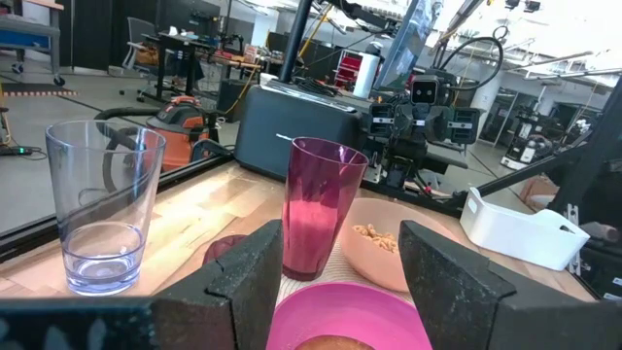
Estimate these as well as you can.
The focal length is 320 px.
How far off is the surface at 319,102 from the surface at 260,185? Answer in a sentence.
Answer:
My estimate is 196 mm.
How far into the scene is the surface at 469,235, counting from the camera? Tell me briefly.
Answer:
Around 640 mm.
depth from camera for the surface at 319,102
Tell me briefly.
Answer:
Roughly 603 mm.
